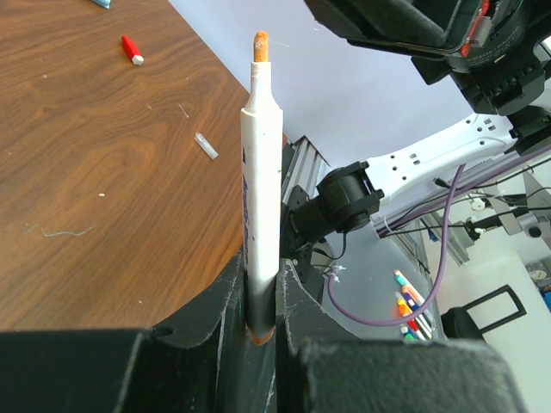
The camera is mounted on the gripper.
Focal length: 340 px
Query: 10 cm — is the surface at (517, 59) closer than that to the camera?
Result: no
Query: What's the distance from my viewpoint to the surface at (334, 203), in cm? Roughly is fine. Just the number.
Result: 48
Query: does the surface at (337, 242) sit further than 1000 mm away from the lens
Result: no
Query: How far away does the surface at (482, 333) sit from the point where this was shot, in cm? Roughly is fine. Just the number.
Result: 189
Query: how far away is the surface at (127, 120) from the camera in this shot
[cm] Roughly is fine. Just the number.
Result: 40
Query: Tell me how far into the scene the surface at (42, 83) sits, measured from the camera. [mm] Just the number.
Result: 333
